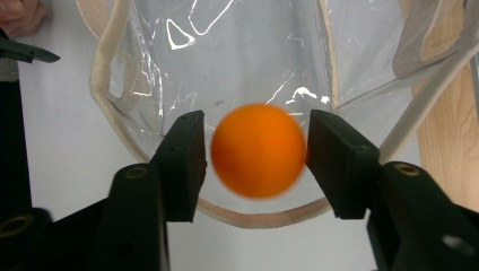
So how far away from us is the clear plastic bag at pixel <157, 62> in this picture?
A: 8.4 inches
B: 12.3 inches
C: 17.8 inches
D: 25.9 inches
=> B
